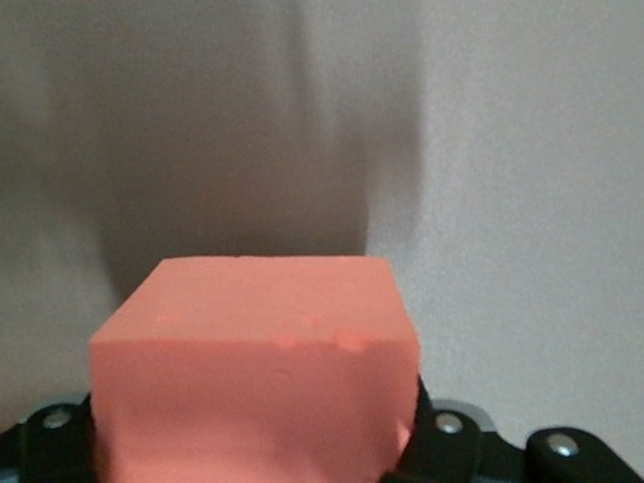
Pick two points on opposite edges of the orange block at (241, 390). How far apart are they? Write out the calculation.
Physical size: about 6.0 cm
Edges: (92, 390), (415, 390)
Size in pixels = 415 - 92 = 323 px
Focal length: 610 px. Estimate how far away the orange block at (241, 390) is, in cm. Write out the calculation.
Distance from the camera = focal length * physical size / size in pixels = 610 * 6.0 / 323 = 11.3 cm
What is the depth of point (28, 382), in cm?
18.5
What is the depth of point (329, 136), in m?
0.17
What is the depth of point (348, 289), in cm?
14.2
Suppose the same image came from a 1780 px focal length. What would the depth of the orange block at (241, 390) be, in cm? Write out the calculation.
Distance from the camera = focal length * physical size / size in pixels = 1780 * 6.0 / 323 = 33.1 cm
